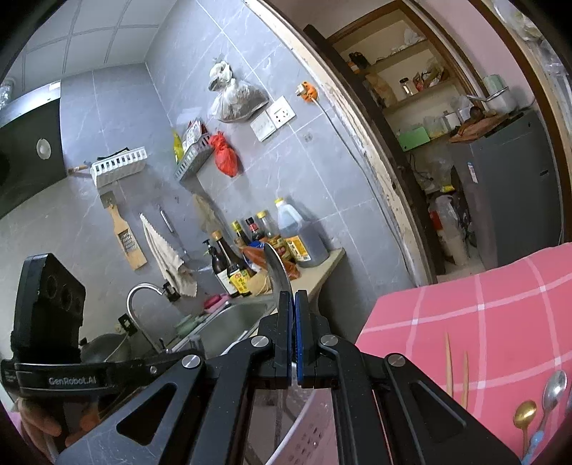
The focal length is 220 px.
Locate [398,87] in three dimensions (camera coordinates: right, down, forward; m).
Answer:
(0.925, -1.291, 1.334)

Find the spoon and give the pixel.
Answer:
(277, 268)

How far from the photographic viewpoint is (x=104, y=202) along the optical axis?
0.659 m

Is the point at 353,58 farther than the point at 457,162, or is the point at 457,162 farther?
the point at 353,58

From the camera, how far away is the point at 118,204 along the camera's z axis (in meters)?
0.704

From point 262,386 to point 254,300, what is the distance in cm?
67.6

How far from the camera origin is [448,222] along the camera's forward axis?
1192 mm

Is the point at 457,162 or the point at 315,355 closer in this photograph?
the point at 315,355

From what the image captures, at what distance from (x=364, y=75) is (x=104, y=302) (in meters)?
2.228

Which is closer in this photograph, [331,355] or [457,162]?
[331,355]

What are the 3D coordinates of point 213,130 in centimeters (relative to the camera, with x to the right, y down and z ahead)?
(-31.9, -47.8, 82.3)

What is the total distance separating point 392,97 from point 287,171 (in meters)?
1.443

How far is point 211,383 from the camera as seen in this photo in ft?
0.205

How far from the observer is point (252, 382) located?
0.066 metres

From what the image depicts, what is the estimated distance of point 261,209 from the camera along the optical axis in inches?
34.46

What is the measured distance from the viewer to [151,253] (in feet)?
2.535

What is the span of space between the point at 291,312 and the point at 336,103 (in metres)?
0.638

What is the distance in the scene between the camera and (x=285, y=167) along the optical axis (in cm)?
72.9
